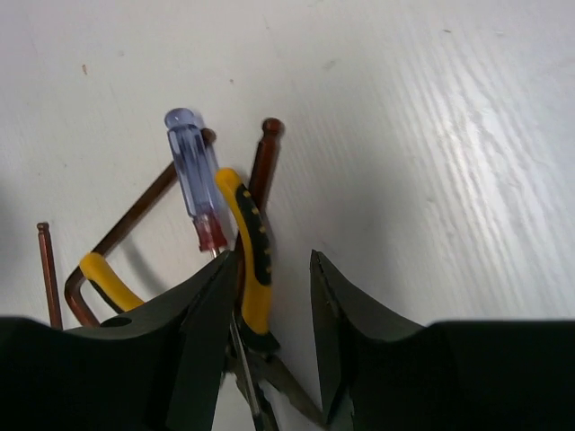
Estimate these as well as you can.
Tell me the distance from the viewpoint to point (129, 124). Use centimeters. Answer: Point (129, 124) sits about 20.6 centimetres away.
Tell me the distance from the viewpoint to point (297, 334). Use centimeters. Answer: Point (297, 334) sits about 18.8 centimetres away.
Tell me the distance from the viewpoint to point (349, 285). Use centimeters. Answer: Point (349, 285) sits about 10.4 centimetres away.
